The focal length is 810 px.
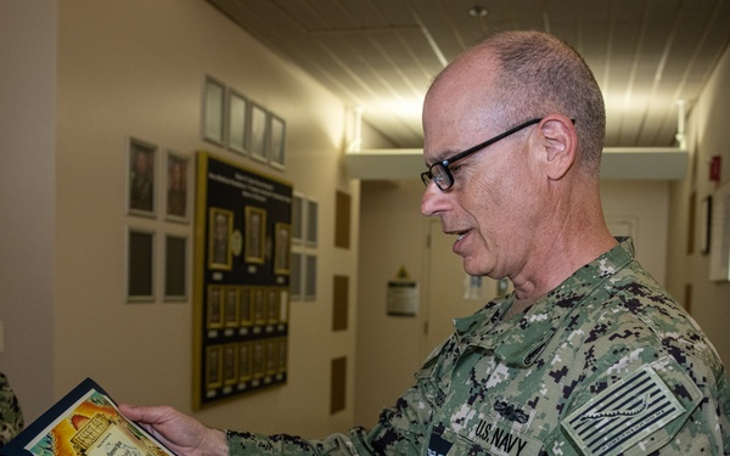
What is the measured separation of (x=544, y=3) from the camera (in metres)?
4.30

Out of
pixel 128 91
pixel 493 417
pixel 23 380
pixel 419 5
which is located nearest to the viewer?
pixel 493 417

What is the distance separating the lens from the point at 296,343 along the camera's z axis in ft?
19.3

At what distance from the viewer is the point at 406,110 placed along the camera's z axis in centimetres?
713

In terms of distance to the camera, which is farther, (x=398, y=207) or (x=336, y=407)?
(x=398, y=207)

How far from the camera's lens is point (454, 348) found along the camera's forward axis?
1.55 meters

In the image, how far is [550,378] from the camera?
121 centimetres

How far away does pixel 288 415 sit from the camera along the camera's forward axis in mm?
5746

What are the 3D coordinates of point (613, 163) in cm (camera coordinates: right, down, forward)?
(185, -48, 605)

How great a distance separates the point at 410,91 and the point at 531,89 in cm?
519

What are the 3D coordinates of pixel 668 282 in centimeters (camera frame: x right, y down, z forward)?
(326, 59, 874)

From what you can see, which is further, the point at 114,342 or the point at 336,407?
the point at 336,407

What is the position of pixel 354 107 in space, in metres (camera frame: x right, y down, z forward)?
(-0.09, -1.05, 7.09)

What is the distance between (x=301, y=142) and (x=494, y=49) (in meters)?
4.66

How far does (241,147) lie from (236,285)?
0.82 meters

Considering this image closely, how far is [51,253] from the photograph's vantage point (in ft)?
10.1

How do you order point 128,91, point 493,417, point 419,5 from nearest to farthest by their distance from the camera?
point 493,417 → point 128,91 → point 419,5

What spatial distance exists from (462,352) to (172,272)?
285cm

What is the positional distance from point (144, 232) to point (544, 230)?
2.72 m

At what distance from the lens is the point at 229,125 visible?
15.3 ft

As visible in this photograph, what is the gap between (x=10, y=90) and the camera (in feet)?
10.2

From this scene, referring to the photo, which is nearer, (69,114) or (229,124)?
(69,114)

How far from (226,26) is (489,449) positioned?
12.8 ft
